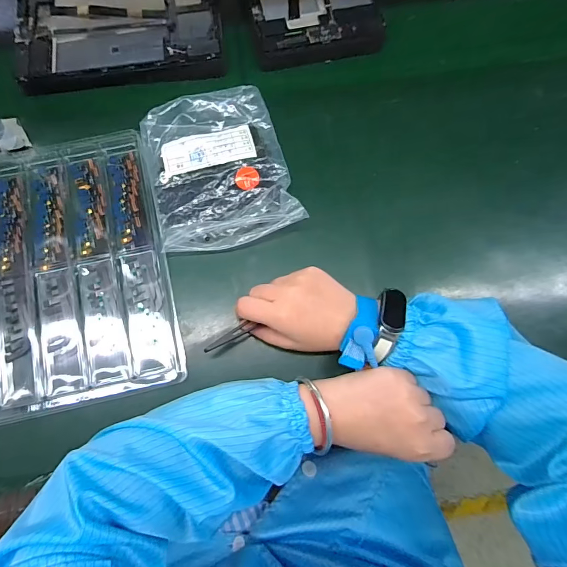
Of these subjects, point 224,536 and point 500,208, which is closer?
point 500,208

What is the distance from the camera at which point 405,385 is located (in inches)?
11.77

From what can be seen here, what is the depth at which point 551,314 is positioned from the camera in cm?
38.1

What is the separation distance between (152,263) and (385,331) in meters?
0.226

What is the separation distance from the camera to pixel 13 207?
0.347 m

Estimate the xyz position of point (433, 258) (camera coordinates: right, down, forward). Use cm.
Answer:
(15.0, -2.7, 38.4)

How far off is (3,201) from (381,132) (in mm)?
421

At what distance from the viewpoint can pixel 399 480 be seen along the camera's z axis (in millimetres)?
489

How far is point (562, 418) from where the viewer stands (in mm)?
293

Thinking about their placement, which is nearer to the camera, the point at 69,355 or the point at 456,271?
the point at 69,355

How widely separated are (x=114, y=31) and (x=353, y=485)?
2.088 feet

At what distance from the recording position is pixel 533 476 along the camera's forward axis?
0.999ft

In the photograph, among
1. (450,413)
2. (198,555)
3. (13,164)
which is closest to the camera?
(450,413)

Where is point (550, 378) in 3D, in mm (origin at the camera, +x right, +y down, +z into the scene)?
(204, 73, 305)

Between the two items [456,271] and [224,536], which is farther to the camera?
[224,536]

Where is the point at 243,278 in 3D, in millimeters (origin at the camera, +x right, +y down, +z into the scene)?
(-42, -6, 354)

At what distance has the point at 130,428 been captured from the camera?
274 millimetres

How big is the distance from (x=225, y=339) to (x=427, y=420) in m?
0.172

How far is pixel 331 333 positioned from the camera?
0.315 m

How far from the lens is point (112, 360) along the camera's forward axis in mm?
322

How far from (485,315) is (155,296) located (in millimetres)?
288

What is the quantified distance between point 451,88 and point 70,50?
1.483 ft

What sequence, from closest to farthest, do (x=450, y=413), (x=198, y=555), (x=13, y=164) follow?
(x=450, y=413) < (x=13, y=164) < (x=198, y=555)
